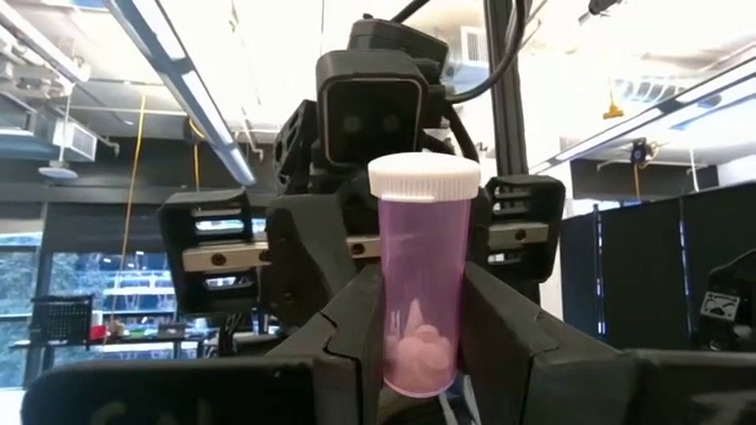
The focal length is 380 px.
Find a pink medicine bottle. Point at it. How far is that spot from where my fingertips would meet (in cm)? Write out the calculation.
Where the fingertips would meet: pixel (417, 283), depth ≈ 11.0 cm
Pink medicine bottle: pixel (423, 183), depth ≈ 8.6 cm
Ahead = object depth − fingertip depth = 8.6 − 11.0 = -2.4 cm
Right of the fingertips ≈ -0.1 cm
Down from the fingertips ≈ -2.6 cm
Distance = √(ahead² + right² + down²) = √((-2.4)² + (-0.1)² + (-2.6)²) = 3.5 cm
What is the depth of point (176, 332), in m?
3.808
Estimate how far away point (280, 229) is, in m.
0.150
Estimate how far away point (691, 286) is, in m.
2.038
